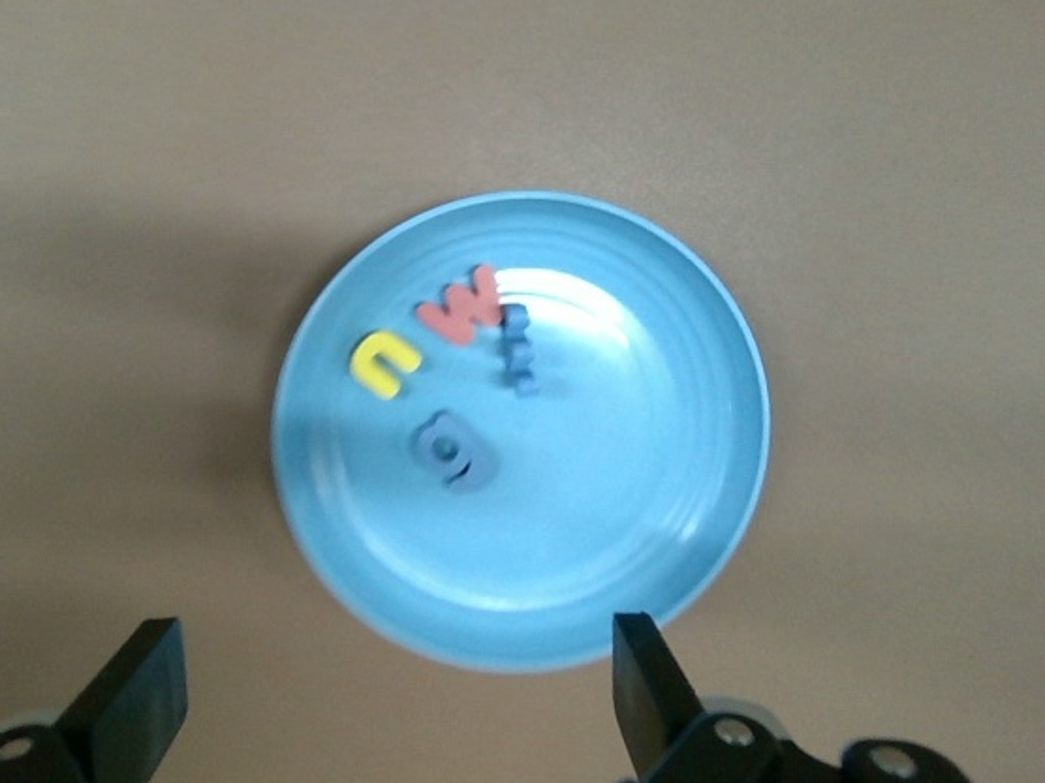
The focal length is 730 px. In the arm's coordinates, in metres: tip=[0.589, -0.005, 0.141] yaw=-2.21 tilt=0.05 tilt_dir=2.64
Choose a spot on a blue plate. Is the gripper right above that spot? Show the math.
Blue plate: pixel (608, 502)
Spot straight below the gripper: (416, 444)
Error right in the picture ≈ 0.081 m
Error up in the picture ≈ -0.027 m
Picture right, in the arm's axes = (cos(yaw), sin(yaw)) = (cos(-2.21), sin(-2.21)) = (-0.597, -0.803)
Picture up, in the arm's axes = (-sin(yaw), cos(yaw)) = (0.803, -0.597)
Move = error right × picture right + error up × picture up = 0.081 × (-0.597, -0.803) + (-0.027) × (0.803, -0.597) = (-0.070, -0.049) m
Goal = tip + move = (0.589, -0.005) + (-0.070, -0.049) = (0.519, -0.054) m
Distance to move = √((-0.070)² + (-0.049)²) = 0.085 m
Lined up (within 0.02 m)? 0.085 ≥ 0.02, so no
